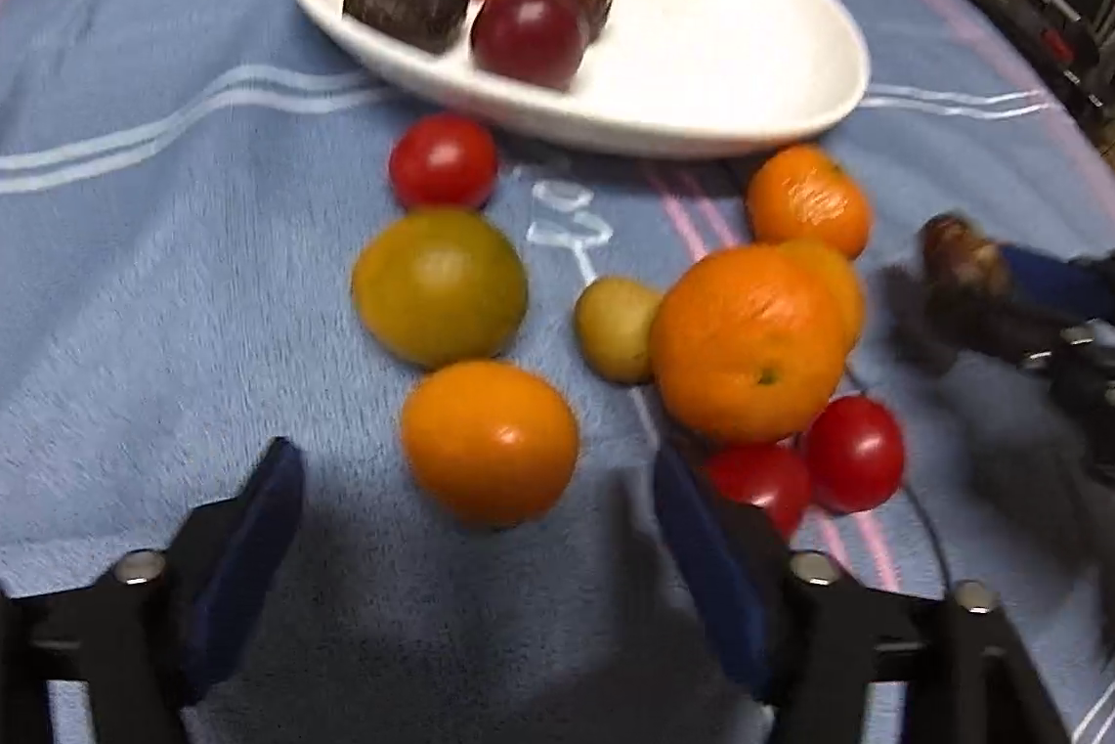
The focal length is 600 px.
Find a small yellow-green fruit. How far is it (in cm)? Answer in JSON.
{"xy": [615, 328], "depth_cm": 14.2}
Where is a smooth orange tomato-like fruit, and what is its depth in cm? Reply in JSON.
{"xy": [491, 441], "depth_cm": 11.1}
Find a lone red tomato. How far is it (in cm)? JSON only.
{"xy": [444, 162], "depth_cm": 16.3}
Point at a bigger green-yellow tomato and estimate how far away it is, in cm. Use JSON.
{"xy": [439, 286], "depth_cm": 12.9}
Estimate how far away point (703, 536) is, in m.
0.09
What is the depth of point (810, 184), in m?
0.16
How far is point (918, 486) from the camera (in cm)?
13.6
